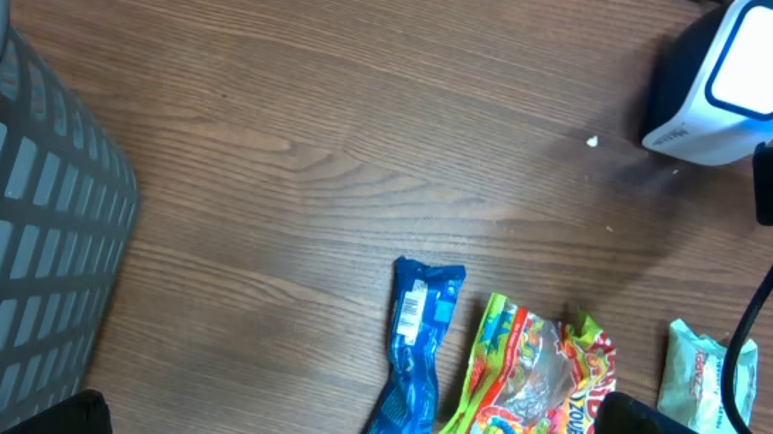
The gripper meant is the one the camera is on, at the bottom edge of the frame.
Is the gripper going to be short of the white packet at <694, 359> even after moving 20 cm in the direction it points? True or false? True
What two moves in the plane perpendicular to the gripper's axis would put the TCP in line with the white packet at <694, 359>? 30.9 cm to the right; 18.8 cm down
